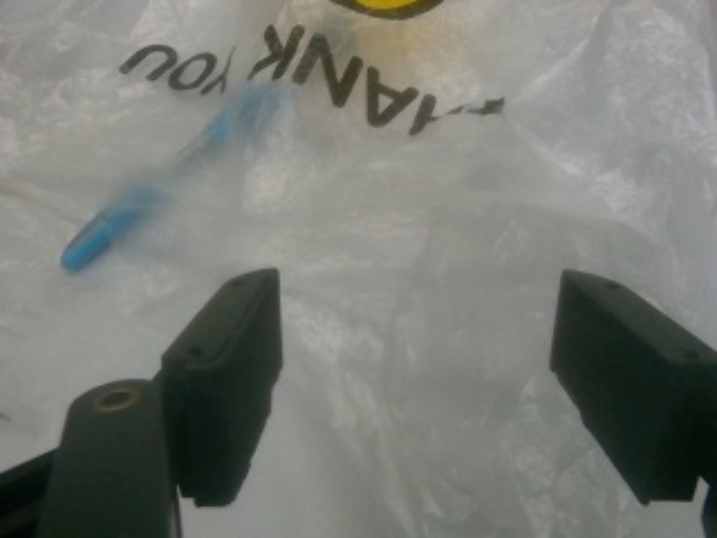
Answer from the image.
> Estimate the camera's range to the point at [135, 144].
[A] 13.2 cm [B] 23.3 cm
B
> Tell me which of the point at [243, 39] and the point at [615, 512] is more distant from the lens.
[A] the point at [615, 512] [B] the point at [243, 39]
B
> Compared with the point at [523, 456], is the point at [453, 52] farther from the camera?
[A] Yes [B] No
A
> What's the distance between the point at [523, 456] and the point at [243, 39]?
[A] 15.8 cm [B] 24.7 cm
B
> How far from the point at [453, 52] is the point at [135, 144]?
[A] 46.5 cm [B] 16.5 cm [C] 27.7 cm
B
